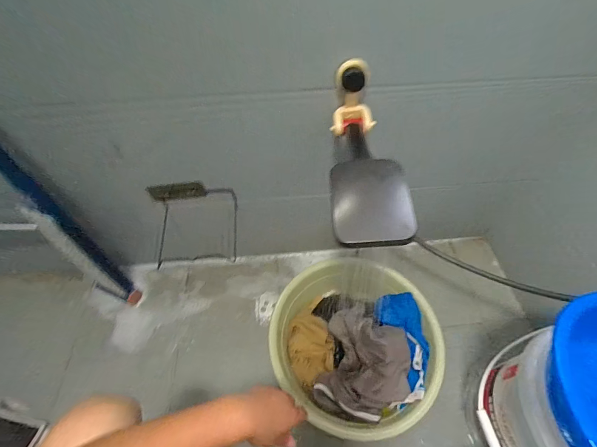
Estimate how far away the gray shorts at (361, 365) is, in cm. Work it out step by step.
Edge pixels: (360, 308), (360, 420)
Physical span ≈ 25.4 cm
Apparent span = 420 − 308 = 112 px
Focal length ≈ 300 px
Distance = focal length × physical span ÷ apparent span = 300 × 25.4 ÷ 112 = 68.0 cm
